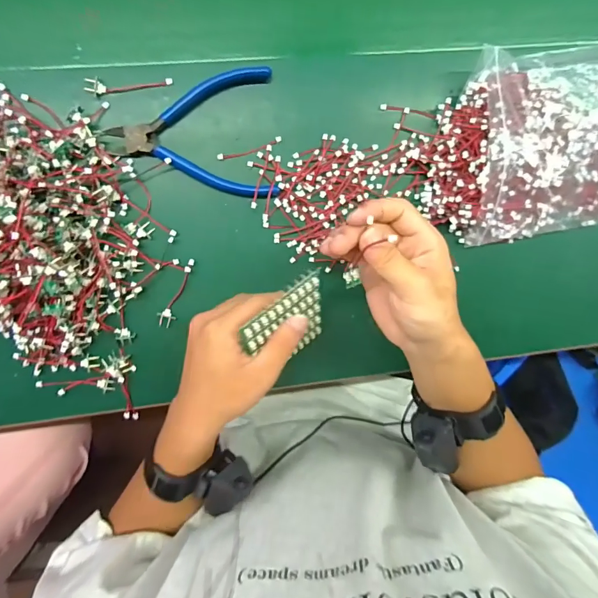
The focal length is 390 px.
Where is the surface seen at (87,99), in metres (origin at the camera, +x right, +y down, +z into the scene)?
(-0.173, -0.162, 0.315)

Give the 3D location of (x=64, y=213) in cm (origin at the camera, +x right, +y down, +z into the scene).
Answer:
(-19.0, -7.0, 31.4)

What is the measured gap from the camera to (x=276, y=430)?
0.492 meters

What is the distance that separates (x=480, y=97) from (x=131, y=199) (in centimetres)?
31.7

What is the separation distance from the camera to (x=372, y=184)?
35.5 centimetres

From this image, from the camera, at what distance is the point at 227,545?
0.959ft

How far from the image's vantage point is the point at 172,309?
353 mm

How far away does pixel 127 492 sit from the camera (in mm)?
379

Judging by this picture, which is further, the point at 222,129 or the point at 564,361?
the point at 564,361

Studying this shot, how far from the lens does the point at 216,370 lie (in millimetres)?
290

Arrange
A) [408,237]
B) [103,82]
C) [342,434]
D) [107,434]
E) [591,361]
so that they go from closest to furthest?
[408,237] < [103,82] < [342,434] < [107,434] < [591,361]

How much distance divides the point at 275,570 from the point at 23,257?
0.956 feet

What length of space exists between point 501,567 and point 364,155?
0.337 meters

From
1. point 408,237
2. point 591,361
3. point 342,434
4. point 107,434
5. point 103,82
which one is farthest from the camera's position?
point 591,361

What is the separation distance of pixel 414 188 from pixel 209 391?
25.6 centimetres

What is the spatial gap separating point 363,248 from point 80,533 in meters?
0.379

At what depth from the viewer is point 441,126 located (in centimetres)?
35.0

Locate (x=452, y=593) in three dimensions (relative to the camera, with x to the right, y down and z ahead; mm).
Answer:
(95, 182, 239)

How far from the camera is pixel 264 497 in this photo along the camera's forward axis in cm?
34.9

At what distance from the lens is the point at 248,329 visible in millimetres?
281

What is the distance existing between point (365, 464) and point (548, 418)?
1.726 feet

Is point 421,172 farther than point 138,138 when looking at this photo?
Yes

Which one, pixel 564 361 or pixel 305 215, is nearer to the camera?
pixel 305 215
